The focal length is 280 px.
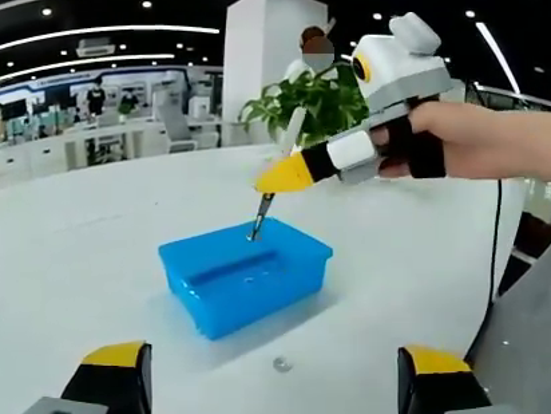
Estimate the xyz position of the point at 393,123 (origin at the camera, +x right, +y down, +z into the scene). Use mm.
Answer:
(88, -62, 190)

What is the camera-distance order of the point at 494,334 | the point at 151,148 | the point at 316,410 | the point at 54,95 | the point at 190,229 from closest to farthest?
the point at 316,410, the point at 494,334, the point at 190,229, the point at 151,148, the point at 54,95

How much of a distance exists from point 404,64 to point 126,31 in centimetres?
530.5

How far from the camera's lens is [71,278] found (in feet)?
1.010

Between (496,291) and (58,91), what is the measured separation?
18.537 ft

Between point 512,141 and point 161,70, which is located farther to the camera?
point 161,70

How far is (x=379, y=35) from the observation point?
195 millimetres

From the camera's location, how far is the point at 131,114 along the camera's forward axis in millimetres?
4106

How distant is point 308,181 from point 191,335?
18.6 centimetres

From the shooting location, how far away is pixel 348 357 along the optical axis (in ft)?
0.760

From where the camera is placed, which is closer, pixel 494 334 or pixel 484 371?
pixel 484 371

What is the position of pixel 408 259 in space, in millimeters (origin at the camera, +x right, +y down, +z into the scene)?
(209, 81, 402)

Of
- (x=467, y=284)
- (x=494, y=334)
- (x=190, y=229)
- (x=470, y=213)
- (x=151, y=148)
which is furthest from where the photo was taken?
(x=151, y=148)

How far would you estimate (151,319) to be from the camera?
265 millimetres

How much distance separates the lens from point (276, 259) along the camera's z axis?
1.284ft

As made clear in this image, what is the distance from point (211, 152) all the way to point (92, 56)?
4649mm

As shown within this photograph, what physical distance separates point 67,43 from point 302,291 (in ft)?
18.411

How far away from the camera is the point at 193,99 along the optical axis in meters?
3.170

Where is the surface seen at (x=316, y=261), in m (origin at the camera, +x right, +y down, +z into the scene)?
(0.045, 0.061, 0.305)

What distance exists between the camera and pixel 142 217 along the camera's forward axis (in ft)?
1.677

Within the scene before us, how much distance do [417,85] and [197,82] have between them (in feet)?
16.813

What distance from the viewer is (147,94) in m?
4.354

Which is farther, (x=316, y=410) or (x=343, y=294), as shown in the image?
(x=343, y=294)
